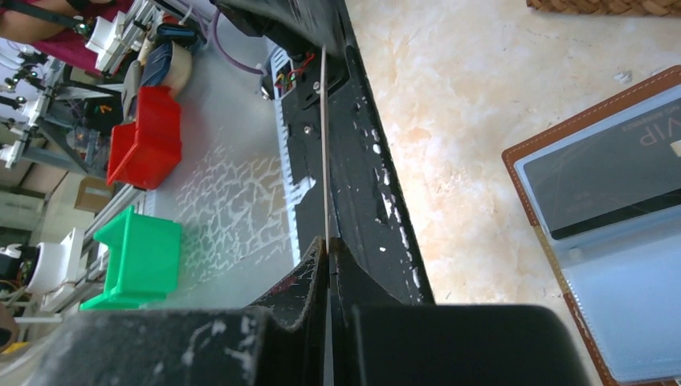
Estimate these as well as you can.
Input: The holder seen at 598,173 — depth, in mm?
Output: 199
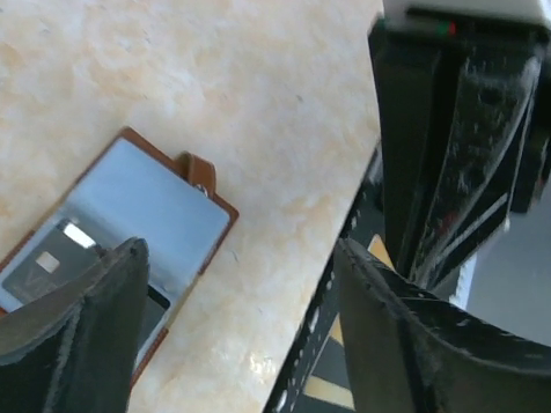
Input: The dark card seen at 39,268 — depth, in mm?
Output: 279
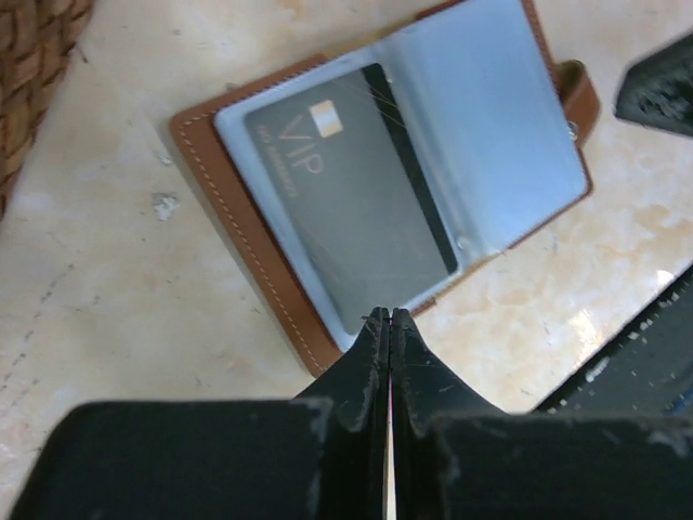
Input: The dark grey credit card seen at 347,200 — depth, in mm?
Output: 167
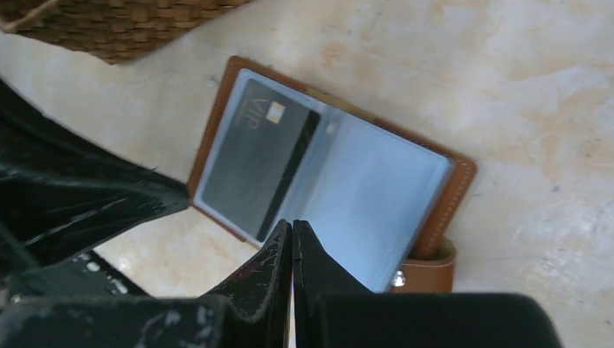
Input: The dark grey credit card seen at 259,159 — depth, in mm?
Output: 226
